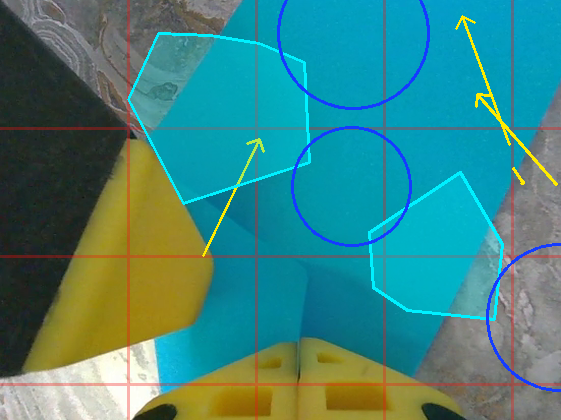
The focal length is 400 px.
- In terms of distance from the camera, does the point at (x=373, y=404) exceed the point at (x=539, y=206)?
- Nope.
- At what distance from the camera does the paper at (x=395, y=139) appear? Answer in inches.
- Roughly 4.1 inches.
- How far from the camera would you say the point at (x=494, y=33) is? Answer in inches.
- Roughly 4.1 inches.
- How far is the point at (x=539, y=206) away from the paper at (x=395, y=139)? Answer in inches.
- Roughly 1.5 inches.
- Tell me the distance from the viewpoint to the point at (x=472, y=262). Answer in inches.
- Roughly 3.7 inches.
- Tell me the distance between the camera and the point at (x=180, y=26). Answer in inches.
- Roughly 5.4 inches.
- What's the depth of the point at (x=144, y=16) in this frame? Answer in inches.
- Roughly 5.6 inches.
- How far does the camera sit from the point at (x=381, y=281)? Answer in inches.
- Roughly 3.8 inches.
